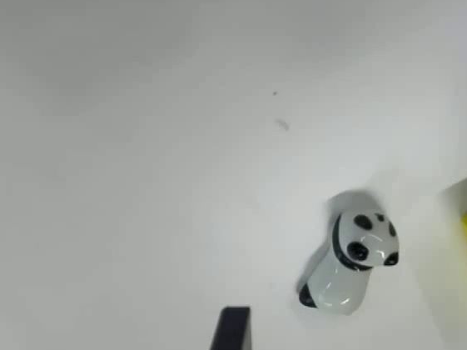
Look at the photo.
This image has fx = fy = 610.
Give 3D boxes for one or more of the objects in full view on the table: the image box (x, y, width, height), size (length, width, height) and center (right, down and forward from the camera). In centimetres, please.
1. panda figurine: [299, 211, 100, 104], [4.9, 2.4, 2.2], [4.7, 3.6, 24.8] cm

